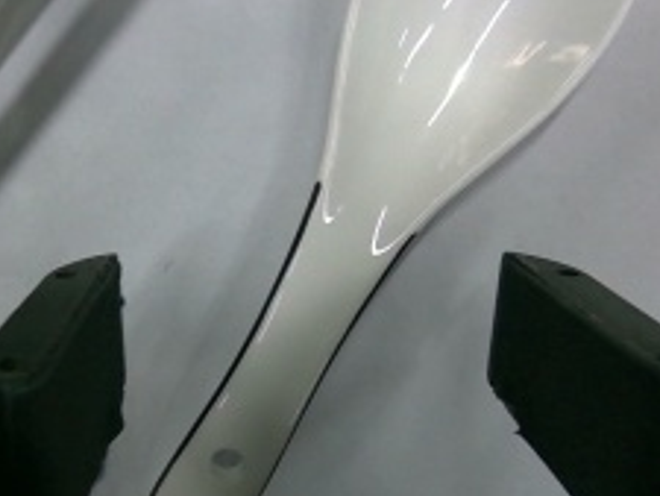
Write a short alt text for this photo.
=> Pale glossy spoon-like utensil between dark gripper fingers
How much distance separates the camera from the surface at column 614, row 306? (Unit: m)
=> 0.081 m
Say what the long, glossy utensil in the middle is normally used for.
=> Serving or scooping food
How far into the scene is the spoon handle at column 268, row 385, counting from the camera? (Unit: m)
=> 0.118 m
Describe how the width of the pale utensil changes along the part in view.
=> It is narrow along the handle and flares out into a wider head toward the top.
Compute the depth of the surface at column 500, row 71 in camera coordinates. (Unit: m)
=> 0.105 m
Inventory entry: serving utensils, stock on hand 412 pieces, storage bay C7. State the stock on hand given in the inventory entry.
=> 412 pieces
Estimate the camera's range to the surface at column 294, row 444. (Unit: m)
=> 0.119 m
